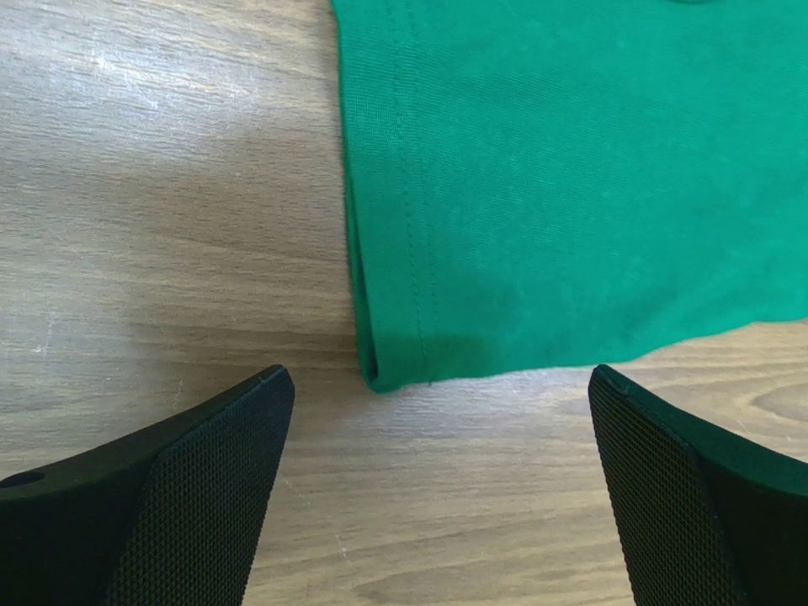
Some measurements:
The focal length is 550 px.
Query: Compared with the jaws, is the green cloth at pixel (654, 171) on the left or the right? Return JSON.
Result: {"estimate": "right"}
